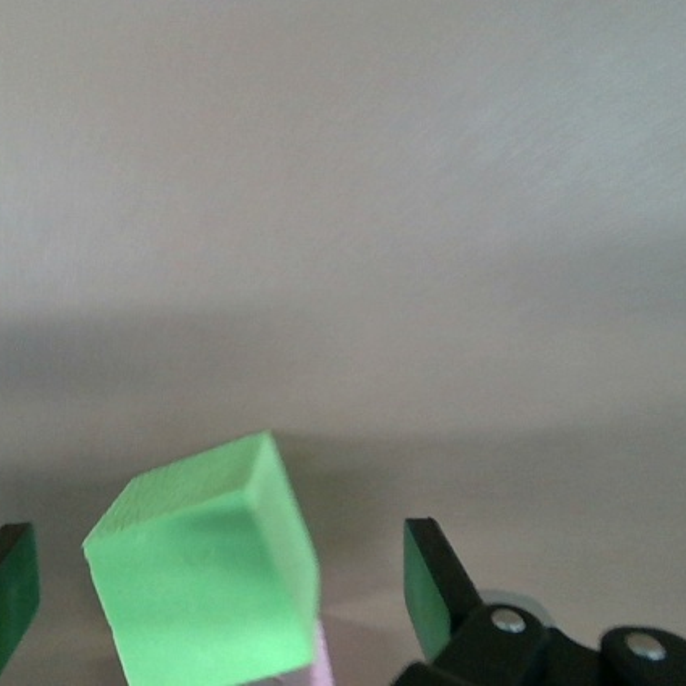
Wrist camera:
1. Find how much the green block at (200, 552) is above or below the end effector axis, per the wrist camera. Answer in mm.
down 11
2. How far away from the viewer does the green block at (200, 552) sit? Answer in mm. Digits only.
173
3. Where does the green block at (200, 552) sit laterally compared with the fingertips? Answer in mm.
left 7
